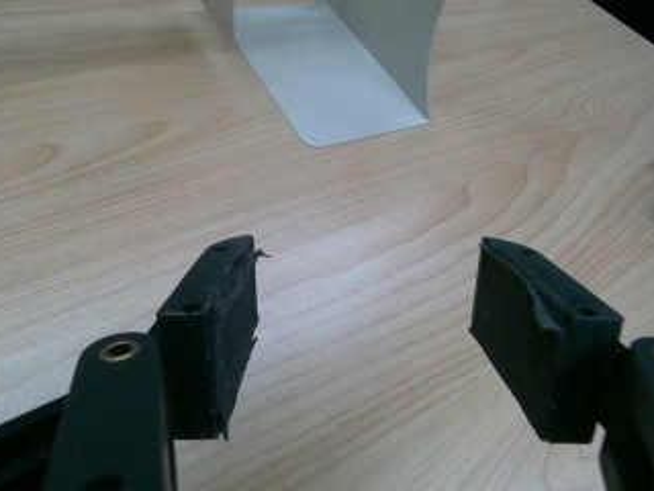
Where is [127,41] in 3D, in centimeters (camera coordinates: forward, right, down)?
(25.4, -11.5, -11.7)

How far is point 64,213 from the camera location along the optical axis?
0.181 m

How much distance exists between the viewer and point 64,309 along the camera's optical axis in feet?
0.522

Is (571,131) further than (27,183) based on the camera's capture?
Yes

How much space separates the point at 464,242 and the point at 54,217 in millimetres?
185

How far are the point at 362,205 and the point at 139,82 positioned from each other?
137 mm

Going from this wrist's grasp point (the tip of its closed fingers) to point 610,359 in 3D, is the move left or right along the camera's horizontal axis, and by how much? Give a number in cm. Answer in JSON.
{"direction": "right", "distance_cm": 3.6}

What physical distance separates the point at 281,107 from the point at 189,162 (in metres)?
0.066

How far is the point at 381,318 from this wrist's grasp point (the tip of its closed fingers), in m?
0.078

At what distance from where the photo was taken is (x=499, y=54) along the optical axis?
0.345m

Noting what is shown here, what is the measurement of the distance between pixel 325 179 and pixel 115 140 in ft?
0.337

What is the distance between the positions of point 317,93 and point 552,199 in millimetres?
150

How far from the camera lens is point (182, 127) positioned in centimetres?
22.4

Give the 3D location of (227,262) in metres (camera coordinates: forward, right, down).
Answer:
(0.087, -0.019, 0.003)

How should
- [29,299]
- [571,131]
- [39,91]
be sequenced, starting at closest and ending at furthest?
[29,299] < [39,91] < [571,131]

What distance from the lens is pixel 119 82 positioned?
9.14 inches

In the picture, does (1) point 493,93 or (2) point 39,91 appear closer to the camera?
(2) point 39,91

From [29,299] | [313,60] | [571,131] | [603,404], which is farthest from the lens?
[571,131]

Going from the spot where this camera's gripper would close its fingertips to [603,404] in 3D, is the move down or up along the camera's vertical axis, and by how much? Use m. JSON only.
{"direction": "down", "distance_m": 0.018}

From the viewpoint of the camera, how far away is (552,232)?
0.788ft

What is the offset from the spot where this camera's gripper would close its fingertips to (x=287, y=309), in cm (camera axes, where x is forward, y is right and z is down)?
(6.5, -2.5, 1.8)

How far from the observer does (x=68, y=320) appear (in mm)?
158

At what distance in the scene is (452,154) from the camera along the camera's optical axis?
0.851 feet

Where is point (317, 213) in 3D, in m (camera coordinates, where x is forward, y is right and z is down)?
(0.211, -0.004, -0.015)

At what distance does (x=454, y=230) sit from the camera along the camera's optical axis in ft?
0.739

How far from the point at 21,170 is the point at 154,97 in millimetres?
75

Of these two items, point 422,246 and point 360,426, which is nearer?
point 360,426
